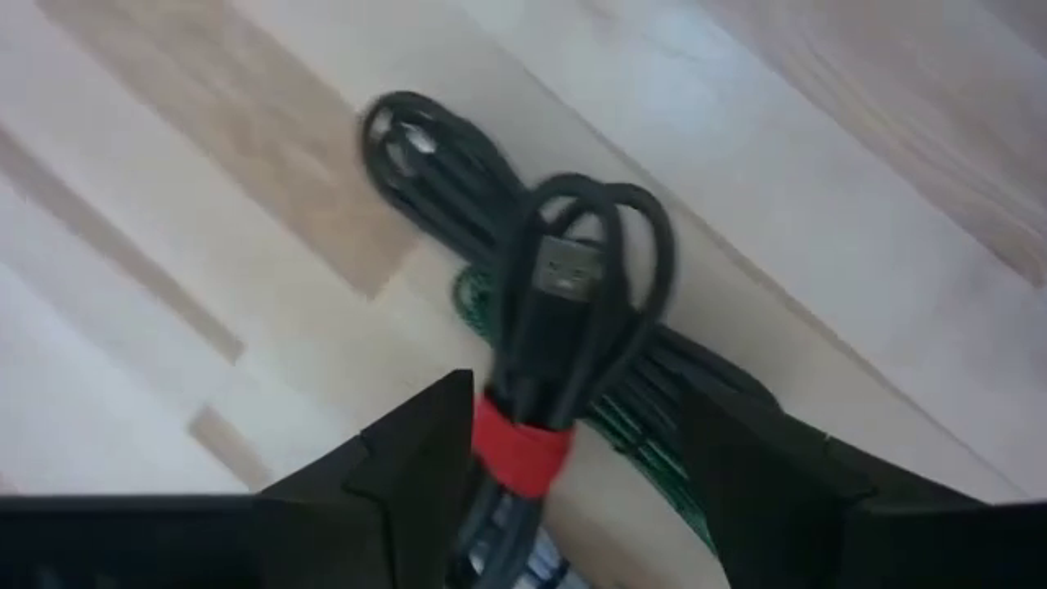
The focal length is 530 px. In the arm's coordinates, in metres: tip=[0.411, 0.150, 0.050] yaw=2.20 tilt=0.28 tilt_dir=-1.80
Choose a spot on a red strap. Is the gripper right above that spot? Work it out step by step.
Red strap: at (522, 449)
Going straight down, the gripper lands at: (582, 370)
Gap right in the picture ≈ -0.014 m
Gap up in the picture ≈ -0.021 m
Picture right, in the arm's axes = (cos(yaw), sin(yaw)) = (cos(2.20), sin(2.20)) = (-0.589, 0.808)
Picture up, in the arm's axes = (-sin(yaw), cos(yaw)) = (-0.808, -0.589)
Move = gap right × picture right + gap up × picture up = -0.014 × (-0.589, 0.808) + (-0.021) × (-0.808, -0.589) = (0.025, 0.001) m
Target = tip + move = (0.411, 0.150) + (0.025, 0.001) = (0.436, 0.151) m
Distance to move = √(0.025² + 0.001²) = 0.025 m
Lined up (within 0.02 m)? 0.025 ≥ 0.02, so no
